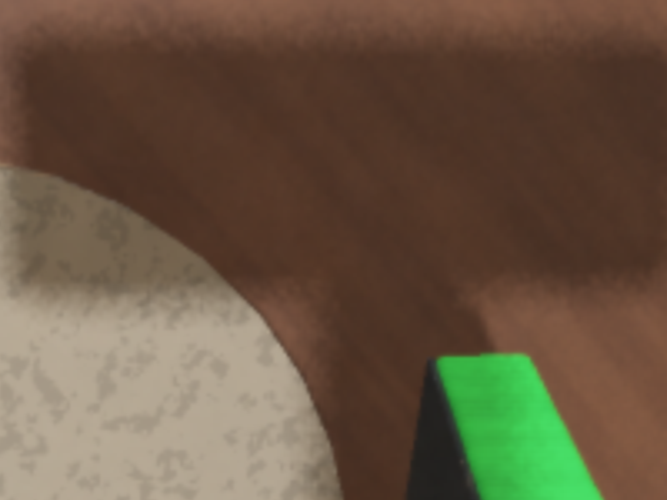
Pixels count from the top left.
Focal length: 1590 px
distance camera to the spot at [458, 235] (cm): 17
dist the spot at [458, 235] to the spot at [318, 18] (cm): 3
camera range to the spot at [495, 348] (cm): 17
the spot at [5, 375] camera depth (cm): 15
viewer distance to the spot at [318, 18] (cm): 16
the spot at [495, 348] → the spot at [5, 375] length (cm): 5
